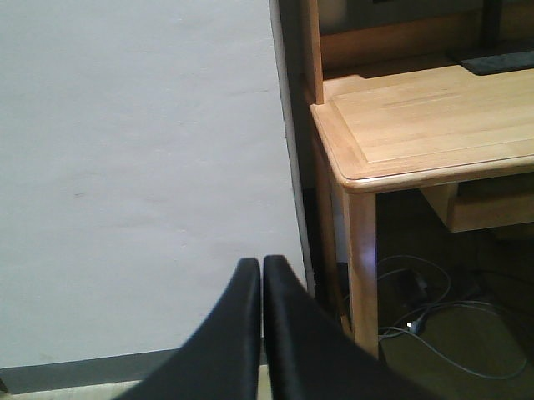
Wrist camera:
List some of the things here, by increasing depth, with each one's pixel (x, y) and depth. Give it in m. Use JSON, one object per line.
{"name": "black monitor stand", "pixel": [491, 56], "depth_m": 0.853}
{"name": "black power adapter", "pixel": [410, 286], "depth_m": 1.336}

